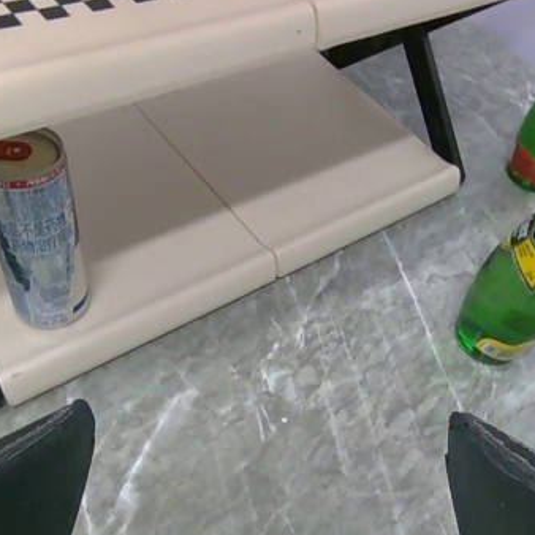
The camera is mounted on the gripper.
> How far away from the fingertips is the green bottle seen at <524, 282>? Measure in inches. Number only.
13.3
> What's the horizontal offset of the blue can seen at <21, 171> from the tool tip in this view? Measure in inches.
left by 5.7
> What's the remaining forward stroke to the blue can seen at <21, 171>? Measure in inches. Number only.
8.2
